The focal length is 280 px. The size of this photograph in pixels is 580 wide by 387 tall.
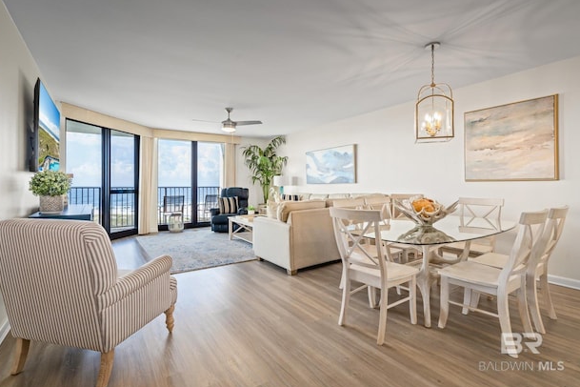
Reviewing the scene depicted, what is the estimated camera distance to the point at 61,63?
3.18 meters

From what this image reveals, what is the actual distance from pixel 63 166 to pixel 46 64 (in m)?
2.14

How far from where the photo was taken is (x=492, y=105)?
3.74 m

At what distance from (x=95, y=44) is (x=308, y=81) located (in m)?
2.36

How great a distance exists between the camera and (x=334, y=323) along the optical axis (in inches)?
94.3

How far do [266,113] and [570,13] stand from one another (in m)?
4.20

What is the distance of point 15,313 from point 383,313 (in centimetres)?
238

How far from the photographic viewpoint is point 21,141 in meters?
2.70

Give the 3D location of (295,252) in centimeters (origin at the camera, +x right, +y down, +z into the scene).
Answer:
(8, 76, 370)

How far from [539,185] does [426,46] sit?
7.16ft

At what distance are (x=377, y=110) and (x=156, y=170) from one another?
5.23 m

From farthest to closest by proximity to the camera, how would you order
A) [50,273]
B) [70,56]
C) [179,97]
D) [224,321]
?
[179,97] > [70,56] > [224,321] > [50,273]

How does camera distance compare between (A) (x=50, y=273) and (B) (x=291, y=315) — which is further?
(B) (x=291, y=315)

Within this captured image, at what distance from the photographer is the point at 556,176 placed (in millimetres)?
3196

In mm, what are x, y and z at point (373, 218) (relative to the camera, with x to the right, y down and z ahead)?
(591, 178, 1998)

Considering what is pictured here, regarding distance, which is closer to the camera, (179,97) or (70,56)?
(70,56)

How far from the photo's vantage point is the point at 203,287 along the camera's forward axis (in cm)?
325

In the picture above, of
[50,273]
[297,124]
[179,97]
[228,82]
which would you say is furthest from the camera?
[297,124]

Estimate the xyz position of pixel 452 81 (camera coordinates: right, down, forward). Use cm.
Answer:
(221, -152, 383)

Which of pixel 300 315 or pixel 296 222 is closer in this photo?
pixel 300 315

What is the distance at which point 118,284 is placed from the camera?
1.67 meters

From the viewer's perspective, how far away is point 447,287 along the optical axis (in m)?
2.22

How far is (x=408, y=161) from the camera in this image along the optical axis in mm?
4815
